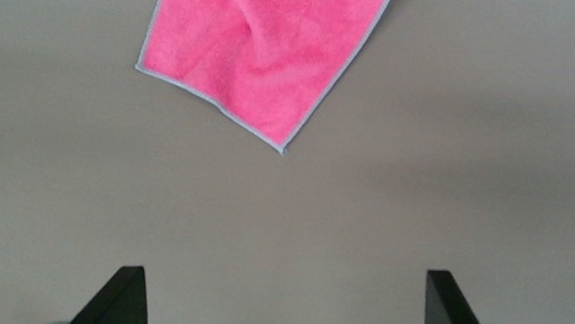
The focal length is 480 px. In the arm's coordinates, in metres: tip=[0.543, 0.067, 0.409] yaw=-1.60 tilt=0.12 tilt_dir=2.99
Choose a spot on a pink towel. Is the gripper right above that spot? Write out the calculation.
Pink towel: pixel (265, 11)
Going straight down, the gripper lands at: (313, 76)
Offset right in the picture ≈ -0.053 m
Offset up in the picture ≈ 0.075 m
Picture right, in the arm's axes = (cos(yaw), sin(yaw)) = (cos(-1.60), sin(-1.60)) = (-0.029, -1.000)
Picture up, in the arm's axes = (-sin(yaw), cos(yaw)) = (1.000, -0.029)
Move = offset right × picture right + offset up × picture up = -0.053 × (-0.029, -1.000) + 0.075 × (1.000, -0.029) = (0.077, 0.051) m
New position = tip + move = (0.543, 0.067) + (0.077, 0.051) = (0.620, 0.118) m
Length of the move = √(0.077² + 0.051²) = 0.092 m
Lined up (within 0.02 m)? 0.092 ≥ 0.02, so no
